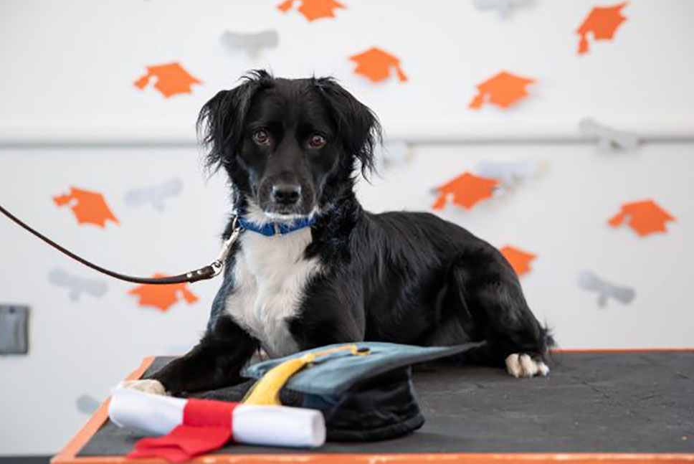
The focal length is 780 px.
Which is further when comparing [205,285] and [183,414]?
[205,285]

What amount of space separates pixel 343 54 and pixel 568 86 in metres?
0.86

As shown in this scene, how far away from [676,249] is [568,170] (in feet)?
1.67

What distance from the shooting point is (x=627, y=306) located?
296 cm

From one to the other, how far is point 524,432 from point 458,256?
871 mm

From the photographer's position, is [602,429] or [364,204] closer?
[602,429]

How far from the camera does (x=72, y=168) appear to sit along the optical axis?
2927 mm

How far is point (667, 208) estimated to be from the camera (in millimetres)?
2948

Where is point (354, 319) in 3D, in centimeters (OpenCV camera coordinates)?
(2, 20, 178)

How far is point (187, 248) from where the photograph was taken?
2958 mm

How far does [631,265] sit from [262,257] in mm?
1706

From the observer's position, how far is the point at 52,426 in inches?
117

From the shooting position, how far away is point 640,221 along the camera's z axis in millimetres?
2948

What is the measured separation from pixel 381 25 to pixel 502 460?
2106mm

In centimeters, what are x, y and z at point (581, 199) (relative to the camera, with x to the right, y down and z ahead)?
(88, -12, 295)

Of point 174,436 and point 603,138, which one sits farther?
point 603,138

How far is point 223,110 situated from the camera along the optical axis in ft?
6.00

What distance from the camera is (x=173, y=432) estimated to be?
1.23 metres

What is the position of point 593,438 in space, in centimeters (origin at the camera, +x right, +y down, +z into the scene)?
(42, 35, 132)

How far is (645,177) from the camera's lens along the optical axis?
294cm

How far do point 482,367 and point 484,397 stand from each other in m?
0.45
